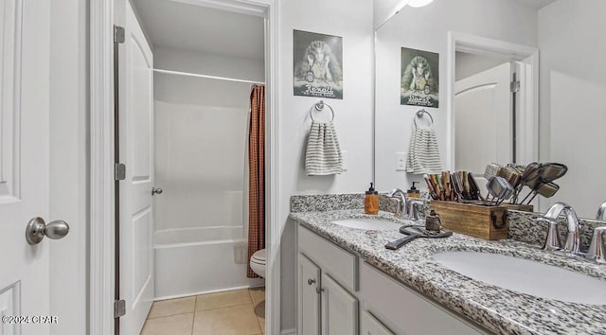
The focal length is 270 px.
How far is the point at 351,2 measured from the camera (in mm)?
1731

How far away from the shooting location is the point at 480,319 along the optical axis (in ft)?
1.56

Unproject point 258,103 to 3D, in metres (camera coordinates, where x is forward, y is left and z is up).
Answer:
(2.49, 0.41, 0.58)

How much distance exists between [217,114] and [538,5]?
101 inches

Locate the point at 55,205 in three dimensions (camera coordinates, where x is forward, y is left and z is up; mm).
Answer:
(1040, 939, -145)

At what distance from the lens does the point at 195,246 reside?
7.93ft

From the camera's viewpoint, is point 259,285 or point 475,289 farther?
point 259,285

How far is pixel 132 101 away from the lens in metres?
1.54

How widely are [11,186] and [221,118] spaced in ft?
7.62

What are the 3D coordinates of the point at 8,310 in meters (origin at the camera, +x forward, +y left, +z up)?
(0.60, 0.65, -0.31)

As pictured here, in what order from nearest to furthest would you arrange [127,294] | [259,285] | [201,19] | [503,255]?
[503,255]
[127,294]
[201,19]
[259,285]

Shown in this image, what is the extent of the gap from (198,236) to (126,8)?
202cm

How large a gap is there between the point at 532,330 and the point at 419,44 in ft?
4.83

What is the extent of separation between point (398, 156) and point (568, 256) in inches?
37.5

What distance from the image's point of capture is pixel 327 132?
1.60 metres

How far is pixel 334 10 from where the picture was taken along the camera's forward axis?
1.69 m

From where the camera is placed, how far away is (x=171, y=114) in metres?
2.71

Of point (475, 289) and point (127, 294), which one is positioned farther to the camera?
point (127, 294)

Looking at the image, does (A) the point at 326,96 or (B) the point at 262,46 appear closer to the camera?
(A) the point at 326,96

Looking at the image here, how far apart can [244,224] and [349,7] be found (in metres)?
1.94

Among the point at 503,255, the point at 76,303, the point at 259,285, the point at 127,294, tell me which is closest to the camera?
the point at 503,255

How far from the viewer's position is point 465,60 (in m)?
1.20

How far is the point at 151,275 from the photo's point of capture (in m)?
2.05
